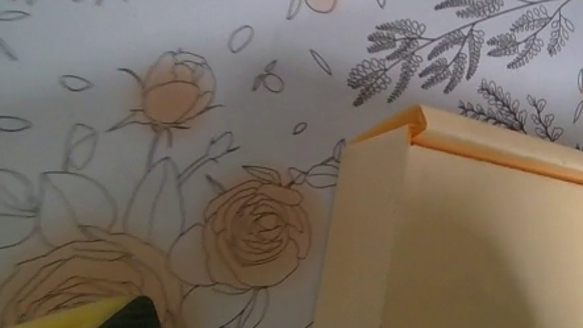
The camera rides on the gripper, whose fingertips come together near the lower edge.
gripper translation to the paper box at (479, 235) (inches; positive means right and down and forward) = [+0.8, -0.4, +0.5]
